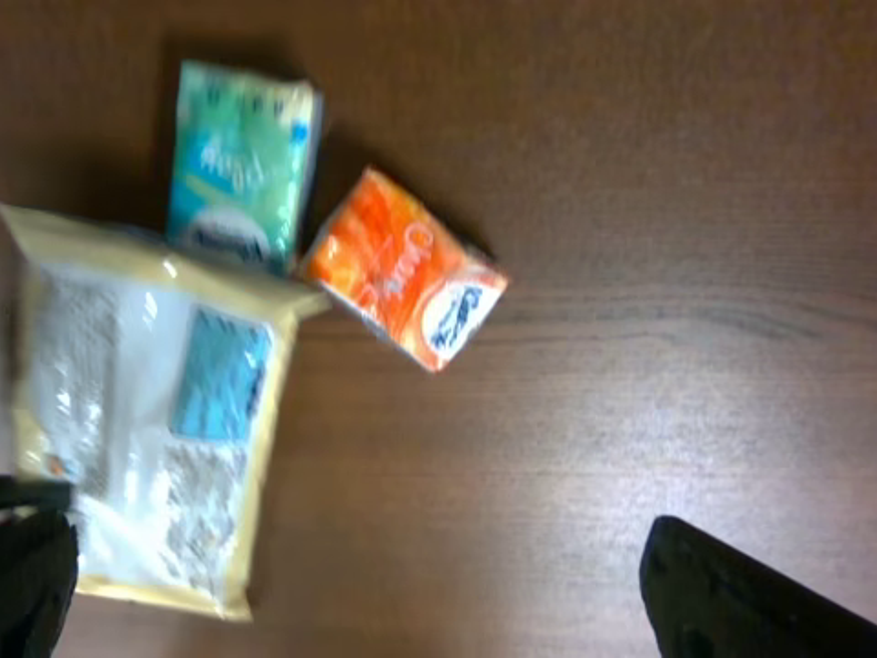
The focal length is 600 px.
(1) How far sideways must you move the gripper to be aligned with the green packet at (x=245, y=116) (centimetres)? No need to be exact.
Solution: left: 4
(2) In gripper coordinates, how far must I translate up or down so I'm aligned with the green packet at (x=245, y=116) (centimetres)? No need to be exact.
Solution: up: 5
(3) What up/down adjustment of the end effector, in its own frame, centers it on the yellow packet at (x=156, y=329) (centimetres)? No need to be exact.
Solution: down: 3
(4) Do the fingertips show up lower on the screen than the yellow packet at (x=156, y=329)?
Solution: yes
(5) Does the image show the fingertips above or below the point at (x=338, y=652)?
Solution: above
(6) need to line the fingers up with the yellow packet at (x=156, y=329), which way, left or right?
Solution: left
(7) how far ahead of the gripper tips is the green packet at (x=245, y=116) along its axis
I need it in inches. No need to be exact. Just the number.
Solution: 7
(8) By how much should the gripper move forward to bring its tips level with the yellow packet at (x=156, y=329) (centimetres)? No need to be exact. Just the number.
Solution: 15
